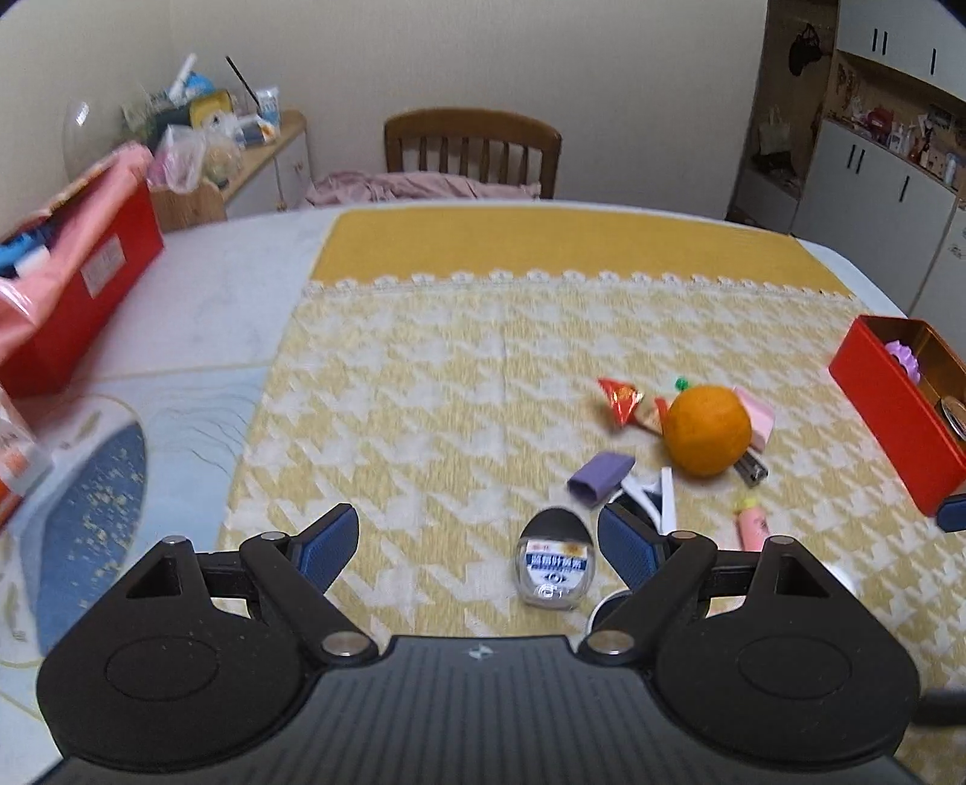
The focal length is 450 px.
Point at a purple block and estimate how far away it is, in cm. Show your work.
Pixel: (600, 474)
Edges: (589, 460), (616, 491)
Span in the image = sqrt((616 - 589)^2 + (491 - 460)^2) = 41 px
Real span ≈ 2.2 cm
Distance = focal length * real span / span in the image = 450 * 2.2 / 41 = 24.1 cm
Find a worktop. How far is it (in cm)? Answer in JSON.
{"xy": [200, 314], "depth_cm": 36.5}
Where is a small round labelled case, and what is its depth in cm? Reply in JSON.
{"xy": [553, 564], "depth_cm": 19.8}
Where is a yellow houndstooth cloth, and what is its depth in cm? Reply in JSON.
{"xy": [422, 386], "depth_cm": 30.1}
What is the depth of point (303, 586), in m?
0.075
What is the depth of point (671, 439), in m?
0.243
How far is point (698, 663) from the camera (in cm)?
4.9
